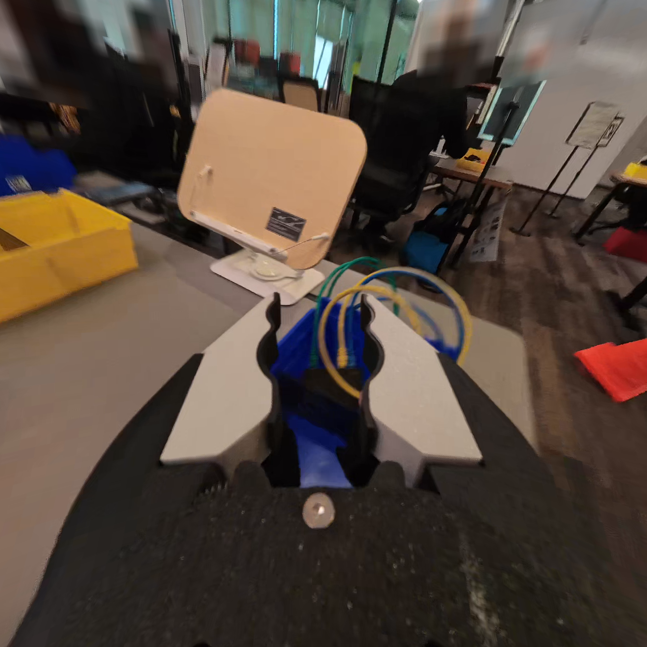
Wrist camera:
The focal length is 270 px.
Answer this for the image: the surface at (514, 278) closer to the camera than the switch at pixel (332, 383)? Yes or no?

no

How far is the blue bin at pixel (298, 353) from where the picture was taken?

0.39 meters from the camera.

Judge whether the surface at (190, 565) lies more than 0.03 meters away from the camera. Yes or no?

yes

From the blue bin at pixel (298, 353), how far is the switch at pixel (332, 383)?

Approximately 0.06 meters.

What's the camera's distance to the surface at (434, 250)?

2.02 meters from the camera.

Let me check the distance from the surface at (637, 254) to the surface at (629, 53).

They're about 3.15 meters apart.

